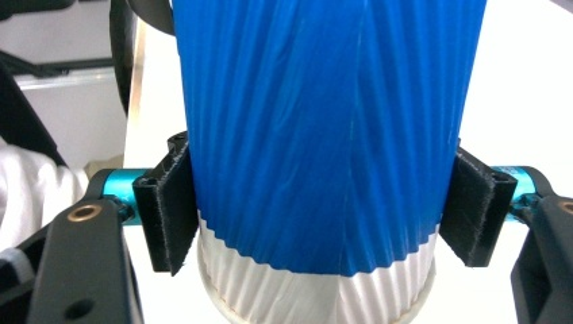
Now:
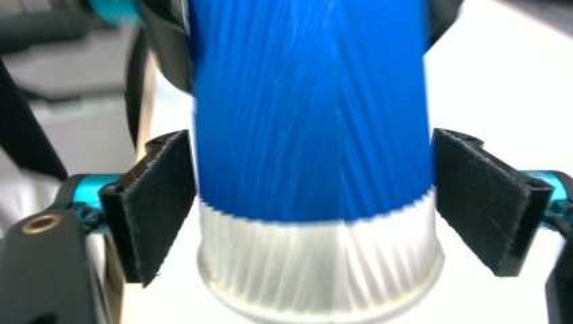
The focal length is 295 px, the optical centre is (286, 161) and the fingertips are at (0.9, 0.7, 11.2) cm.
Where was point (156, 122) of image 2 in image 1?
[145, 85]
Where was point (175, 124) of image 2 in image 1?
[165, 91]
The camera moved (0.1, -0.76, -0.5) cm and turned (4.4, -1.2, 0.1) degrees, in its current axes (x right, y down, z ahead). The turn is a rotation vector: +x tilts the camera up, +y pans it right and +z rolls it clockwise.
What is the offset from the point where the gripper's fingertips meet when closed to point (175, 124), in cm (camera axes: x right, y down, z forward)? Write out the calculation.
Match in image 1: (165, 91)
Lens distortion: small
With the camera's turn undone = (165, 91) rotated by (-4.4, 1.2, -0.1) degrees = (174, 115)
Shift in y = 115 - 124 = -9 px, too small to triangulate
Depth: about 28.4 cm
Right of the camera = (x - centre x) * depth / focal length = (175 - 286) * 28.4 / 295 = -10.7 cm
Down from the camera = (y - centre y) * depth / focal length = (124 - 161) * 28.4 / 295 = -3.6 cm
From the fingertips = (right, down, depth) - fingertips = (-10.7, -3.6, 28.4) - (0.9, 0.7, 11.2) = (-11.6, -4.3, 17.2) cm
Would the fingertips close on that exact spot? no
